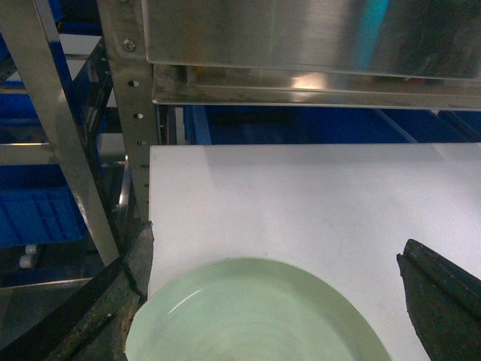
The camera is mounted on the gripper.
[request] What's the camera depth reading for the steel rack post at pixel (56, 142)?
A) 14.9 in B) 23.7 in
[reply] A)
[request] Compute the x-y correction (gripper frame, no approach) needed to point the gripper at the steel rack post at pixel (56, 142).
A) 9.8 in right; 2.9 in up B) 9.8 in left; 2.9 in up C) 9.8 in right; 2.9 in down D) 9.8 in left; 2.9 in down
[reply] D)
